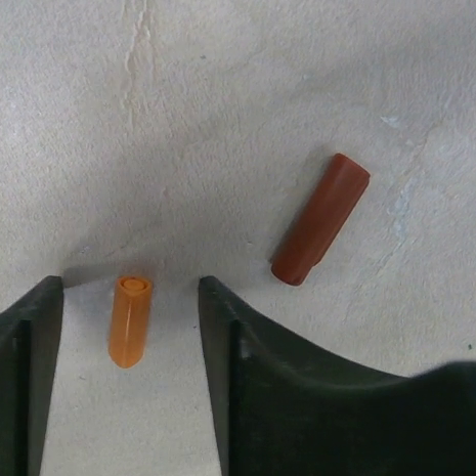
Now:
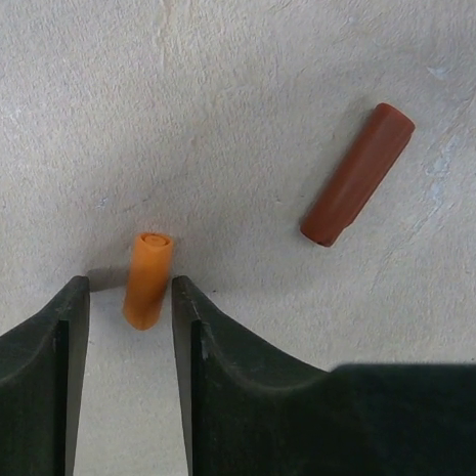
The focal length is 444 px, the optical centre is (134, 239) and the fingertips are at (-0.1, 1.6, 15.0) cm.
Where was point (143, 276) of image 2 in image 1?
[124, 318]
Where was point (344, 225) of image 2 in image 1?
[312, 264]
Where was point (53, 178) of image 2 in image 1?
[36, 230]
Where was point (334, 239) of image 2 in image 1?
[303, 277]
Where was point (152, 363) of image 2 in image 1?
[140, 395]
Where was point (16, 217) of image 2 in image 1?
[4, 266]
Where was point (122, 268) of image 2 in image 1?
[104, 312]
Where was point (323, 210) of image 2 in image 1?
[291, 252]
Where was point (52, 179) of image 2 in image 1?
[35, 231]
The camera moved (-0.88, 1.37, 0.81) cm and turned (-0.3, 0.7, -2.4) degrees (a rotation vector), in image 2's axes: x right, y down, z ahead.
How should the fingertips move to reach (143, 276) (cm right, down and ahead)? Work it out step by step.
Match in image 1: (124, 318)
Lens distortion: small
With the camera's turn undone = (124, 318) rotated by (0.3, -0.7, 2.4) degrees = (115, 315)
Disparity in y = 315 − 276 = 39 px
Pixels from centre = 315 − 239 = 76 px
Depth = (focal length × move down − pixels from centre × move ahead) ÷ disparity = (444 × 1.37 − 76 × 0.81) ÷ 39 = (608.28 − 61.56) ÷ 39 = 546.72 ÷ 39 = 14.0 cm
Right of the camera = (x − centre x) × depth ÷ focal length = (143 − 134) × 14.0 ÷ 444 = 0.3 cm
Down from the camera = (y − centre y) × depth ÷ focal length = (276 − 239) × 14.0 ÷ 444 = 1.2 cm
Offset = (right, down, depth) − fingertips = (0.3, 1.2, 14.0) − (-0.1, 1.6, 15.0) = (0.4, -0.4, -1.0) cm
If I closed now, would that point be between the fingertips? maybe
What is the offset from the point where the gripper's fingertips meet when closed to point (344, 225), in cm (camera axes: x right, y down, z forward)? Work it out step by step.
Match in image 1: (312, 264)
Lens distortion: small
With the camera's turn undone = (312, 264) rotated by (0.3, -0.7, 2.4) degrees = (305, 269)
Disparity in y = 269 − 225 = 44 px
Pixels from centre = 269 − 239 = 30 px
Depth = (focal length × move down − pixels from centre × move ahead) ÷ disparity = (444 × 1.37 − 30 × 0.81) ÷ 44 = (608.28 − 24.3) ÷ 44 = 583.98 ÷ 44 = 13.3 cm
Right of the camera = (x − centre x) × depth ÷ focal length = (344 − 134) × 13.3 ÷ 444 = 6.3 cm
Down from the camera = (y − centre y) × depth ÷ focal length = (225 − 239) × 13.3 ÷ 444 = -0.4 cm
Offset = (right, down, depth) − fingertips = (6.3, -0.4, 13.3) − (-0.1, 1.6, 15.0) = (6.4, -2.0, -1.7) cm
If I closed now, would that point be between the fingertips? no
